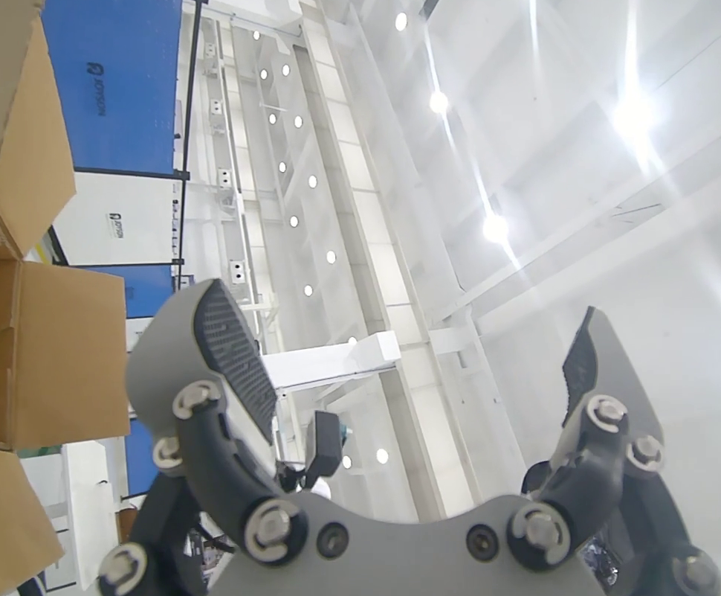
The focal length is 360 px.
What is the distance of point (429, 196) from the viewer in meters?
4.617

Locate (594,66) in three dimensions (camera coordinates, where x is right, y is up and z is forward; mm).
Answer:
(1890, 1901, 2579)

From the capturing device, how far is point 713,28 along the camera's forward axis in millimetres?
1851

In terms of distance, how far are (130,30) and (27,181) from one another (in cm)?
225.6

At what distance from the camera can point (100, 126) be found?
2.459 meters

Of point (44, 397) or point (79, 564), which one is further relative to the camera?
point (79, 564)

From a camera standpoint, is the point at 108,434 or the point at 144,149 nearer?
the point at 108,434

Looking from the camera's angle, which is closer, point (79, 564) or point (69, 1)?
point (79, 564)

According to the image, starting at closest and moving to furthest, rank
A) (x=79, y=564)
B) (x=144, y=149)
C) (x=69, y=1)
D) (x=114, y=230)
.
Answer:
(x=79, y=564)
(x=69, y=1)
(x=144, y=149)
(x=114, y=230)

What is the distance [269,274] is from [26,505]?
22.167ft

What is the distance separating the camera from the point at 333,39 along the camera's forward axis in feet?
17.574

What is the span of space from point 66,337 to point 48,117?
0.255 metres

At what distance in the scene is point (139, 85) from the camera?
2265 millimetres

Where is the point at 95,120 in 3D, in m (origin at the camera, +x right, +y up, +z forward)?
(-1.732, 1.152, 2.417)

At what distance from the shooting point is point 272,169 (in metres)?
7.066

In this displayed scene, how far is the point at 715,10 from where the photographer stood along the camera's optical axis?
1809 mm

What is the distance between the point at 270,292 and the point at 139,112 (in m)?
4.631

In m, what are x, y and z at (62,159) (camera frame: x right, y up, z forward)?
(-0.355, 0.164, 0.444)

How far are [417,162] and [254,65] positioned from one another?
464.2cm

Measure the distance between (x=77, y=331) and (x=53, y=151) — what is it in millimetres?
217

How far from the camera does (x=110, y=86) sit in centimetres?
223.4

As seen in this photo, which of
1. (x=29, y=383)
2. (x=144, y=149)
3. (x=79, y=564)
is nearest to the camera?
(x=29, y=383)

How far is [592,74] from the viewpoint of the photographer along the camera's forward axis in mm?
2610
